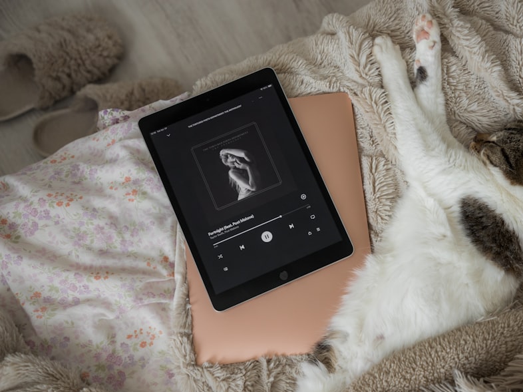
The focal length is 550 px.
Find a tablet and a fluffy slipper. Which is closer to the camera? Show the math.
Tablet: at (244, 190), depth ≈ 68.9 cm
Fluffy slipper: at (91, 108), depth ≈ 85.1 cm
Compare the depths: 68.9 < 85.1
Closer: tablet
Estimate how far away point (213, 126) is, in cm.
69.8
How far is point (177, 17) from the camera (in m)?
0.874
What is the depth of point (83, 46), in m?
0.828
